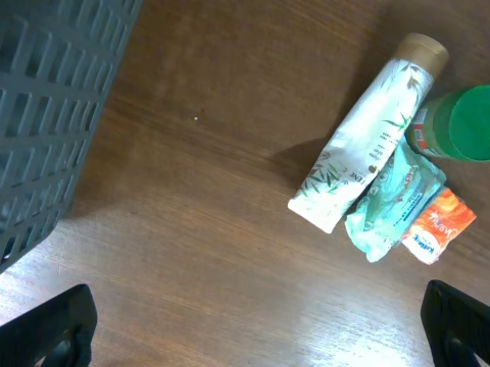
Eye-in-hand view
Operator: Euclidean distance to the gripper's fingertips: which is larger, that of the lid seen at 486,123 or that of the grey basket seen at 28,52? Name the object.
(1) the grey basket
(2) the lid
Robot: (2) the lid
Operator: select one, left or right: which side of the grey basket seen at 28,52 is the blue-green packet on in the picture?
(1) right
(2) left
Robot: (1) right
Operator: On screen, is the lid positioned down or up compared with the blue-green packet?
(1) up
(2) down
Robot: (1) up
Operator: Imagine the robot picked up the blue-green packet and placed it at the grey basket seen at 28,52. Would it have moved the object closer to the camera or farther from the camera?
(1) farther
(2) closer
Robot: (2) closer
